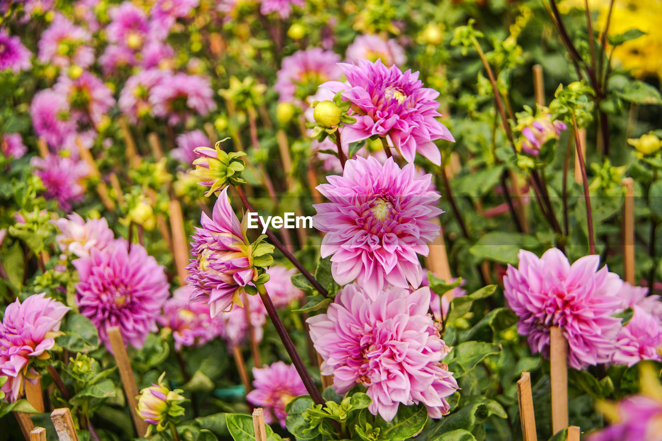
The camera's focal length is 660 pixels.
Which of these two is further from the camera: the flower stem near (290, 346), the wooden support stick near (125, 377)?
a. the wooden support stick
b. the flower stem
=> a.
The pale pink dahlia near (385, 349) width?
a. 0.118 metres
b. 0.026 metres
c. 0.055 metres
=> a.
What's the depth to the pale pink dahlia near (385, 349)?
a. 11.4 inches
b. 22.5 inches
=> b.
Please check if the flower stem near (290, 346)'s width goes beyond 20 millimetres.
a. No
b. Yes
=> a.
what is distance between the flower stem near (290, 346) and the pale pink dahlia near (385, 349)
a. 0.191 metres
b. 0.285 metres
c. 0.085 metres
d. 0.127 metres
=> c.
